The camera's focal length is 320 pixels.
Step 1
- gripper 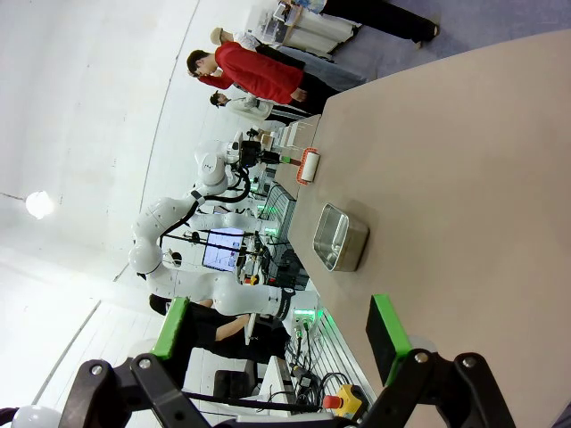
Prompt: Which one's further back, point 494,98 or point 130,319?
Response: Point 130,319.

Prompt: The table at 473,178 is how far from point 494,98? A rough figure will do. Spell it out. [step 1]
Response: Twelve centimetres.

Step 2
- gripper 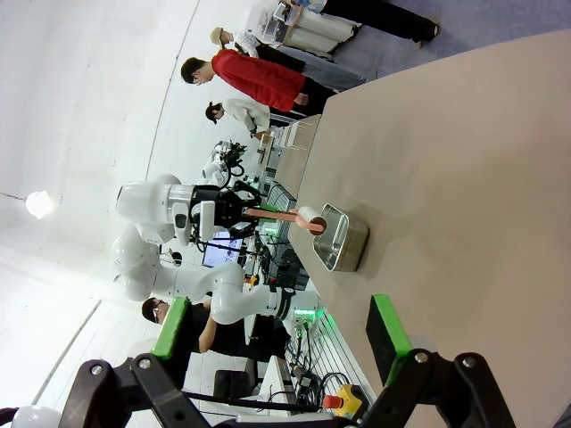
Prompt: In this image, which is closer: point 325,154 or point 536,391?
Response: Point 536,391.

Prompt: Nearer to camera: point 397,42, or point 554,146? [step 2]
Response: Point 554,146.

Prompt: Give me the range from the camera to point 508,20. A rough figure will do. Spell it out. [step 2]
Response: One hundred twenty centimetres.

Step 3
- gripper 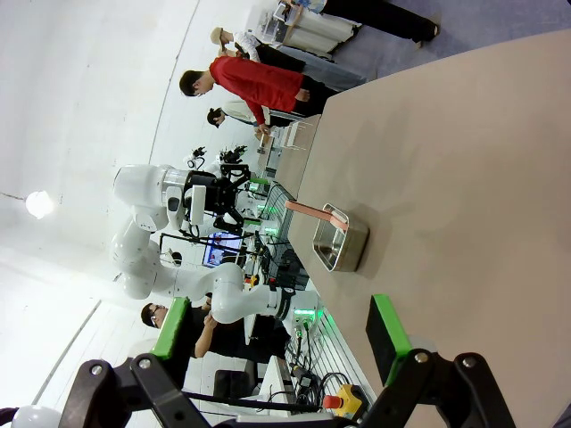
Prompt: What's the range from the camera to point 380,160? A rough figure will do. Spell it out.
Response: Sixty-nine centimetres.

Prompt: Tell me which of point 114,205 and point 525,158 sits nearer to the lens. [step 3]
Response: Point 525,158.

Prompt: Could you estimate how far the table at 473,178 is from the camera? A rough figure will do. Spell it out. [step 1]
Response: Forty centimetres.

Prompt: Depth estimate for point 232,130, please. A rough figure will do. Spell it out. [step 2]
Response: Four hundred thirty-three centimetres.

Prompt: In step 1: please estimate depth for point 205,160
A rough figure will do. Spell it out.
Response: One hundred fourteen centimetres.

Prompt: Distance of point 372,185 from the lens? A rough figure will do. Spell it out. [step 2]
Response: Seventy centimetres.

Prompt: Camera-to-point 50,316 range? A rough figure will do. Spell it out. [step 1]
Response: Two hundred eighty-seven centimetres.

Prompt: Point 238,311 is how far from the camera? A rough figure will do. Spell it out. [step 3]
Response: One hundred eleven centimetres.

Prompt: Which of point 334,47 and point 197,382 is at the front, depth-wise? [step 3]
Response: Point 197,382.

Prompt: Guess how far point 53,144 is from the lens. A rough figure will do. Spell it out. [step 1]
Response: Three hundred seventy-five centimetres.

